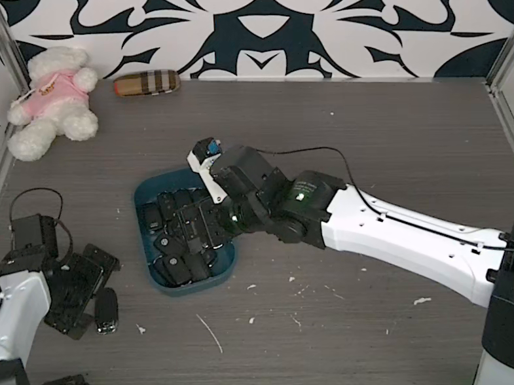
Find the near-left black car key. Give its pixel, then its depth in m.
(106, 311), 0.864 m
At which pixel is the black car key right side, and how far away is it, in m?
(215, 236), 0.693 m
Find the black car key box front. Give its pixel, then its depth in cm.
(168, 270), 89.1 cm
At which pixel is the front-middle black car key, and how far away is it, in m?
(154, 217), 0.962 m
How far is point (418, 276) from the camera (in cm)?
52.4
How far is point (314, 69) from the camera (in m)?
1.240
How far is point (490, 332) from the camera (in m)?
0.474
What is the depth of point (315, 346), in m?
0.839
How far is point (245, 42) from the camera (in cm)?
118.1
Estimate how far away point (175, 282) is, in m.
0.875
